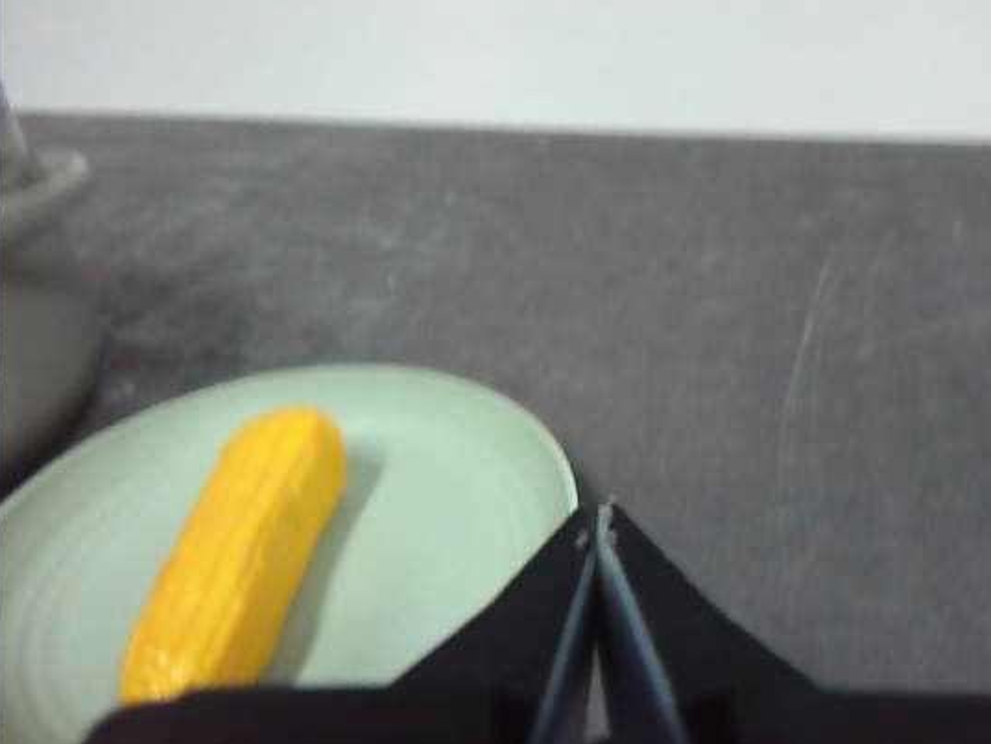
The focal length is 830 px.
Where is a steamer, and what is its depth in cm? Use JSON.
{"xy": [30, 298], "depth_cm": 30.9}
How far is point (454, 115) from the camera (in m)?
0.786
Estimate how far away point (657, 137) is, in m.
0.747
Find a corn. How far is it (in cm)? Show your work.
Location: (242, 545)
Edges: (180, 539), (295, 592)
Apparent span = √((295 − 180)² + (592 − 539)²) = 127 px
Physical span ≈ 3.9 cm
Depth = focal length × physical span / apparent span = 830 × 3.9 / 127 = 25.5 cm
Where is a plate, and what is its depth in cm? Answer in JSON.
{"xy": [454, 480], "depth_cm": 33.0}
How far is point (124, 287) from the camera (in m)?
0.494
